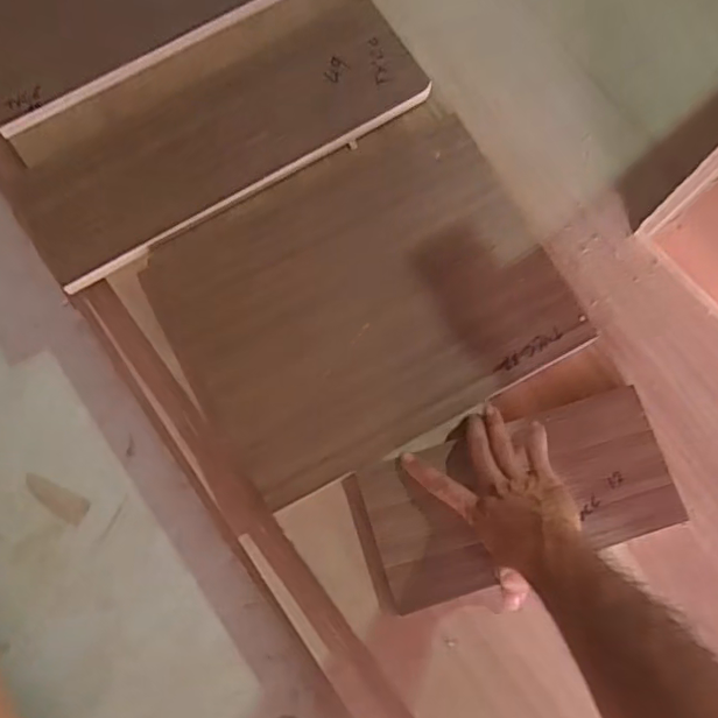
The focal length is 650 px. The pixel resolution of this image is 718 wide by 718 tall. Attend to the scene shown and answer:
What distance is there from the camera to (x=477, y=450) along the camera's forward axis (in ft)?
2.05

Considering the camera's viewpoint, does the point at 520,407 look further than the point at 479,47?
No

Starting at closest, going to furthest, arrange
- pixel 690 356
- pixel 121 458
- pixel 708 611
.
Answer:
pixel 708 611
pixel 690 356
pixel 121 458

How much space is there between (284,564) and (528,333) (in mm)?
348

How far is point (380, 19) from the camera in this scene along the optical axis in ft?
2.51

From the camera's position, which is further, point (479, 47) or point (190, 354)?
point (479, 47)

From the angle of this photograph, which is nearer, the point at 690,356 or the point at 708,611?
the point at 708,611

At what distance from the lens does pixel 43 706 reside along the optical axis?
2.381 ft

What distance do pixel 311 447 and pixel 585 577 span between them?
1.025ft

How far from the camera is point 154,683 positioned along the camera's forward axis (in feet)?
2.43

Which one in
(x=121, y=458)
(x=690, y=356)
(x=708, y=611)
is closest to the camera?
(x=708, y=611)

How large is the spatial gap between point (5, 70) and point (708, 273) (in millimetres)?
825

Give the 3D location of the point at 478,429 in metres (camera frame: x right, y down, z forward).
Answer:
(0.117, 0.069, 0.640)

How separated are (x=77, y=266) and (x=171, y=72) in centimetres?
25.4

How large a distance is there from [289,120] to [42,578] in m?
0.61

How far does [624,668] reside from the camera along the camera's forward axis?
37.4 cm

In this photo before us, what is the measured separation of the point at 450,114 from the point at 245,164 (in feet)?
0.79

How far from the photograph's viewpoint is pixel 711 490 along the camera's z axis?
67.6 cm

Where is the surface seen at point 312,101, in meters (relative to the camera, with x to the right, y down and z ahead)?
(-0.052, -0.292, 0.744)

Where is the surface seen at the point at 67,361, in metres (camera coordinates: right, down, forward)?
(-0.372, 0.004, 0.834)

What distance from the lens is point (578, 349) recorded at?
0.69m

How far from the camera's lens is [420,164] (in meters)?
0.72

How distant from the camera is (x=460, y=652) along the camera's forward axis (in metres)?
0.63
